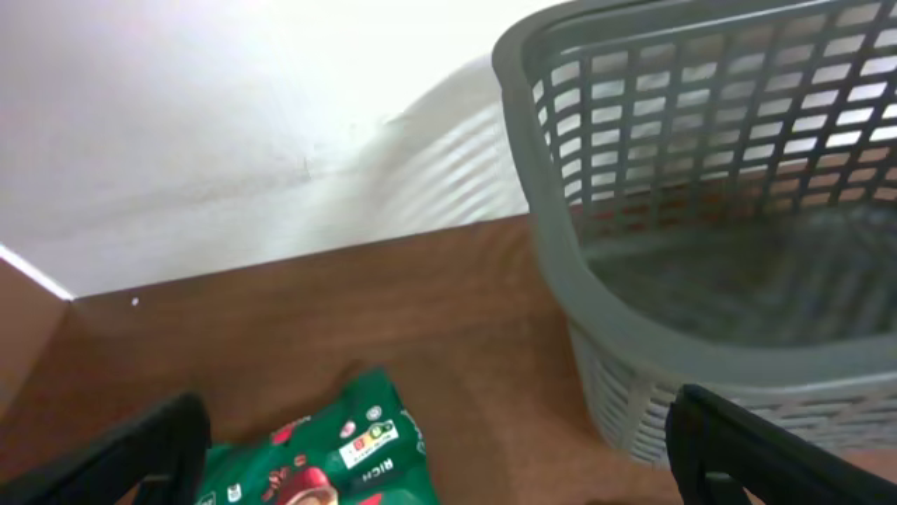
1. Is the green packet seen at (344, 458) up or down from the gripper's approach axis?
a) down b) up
a)
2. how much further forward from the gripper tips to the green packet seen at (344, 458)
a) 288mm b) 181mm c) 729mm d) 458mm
b)
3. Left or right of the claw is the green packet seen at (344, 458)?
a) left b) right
a)
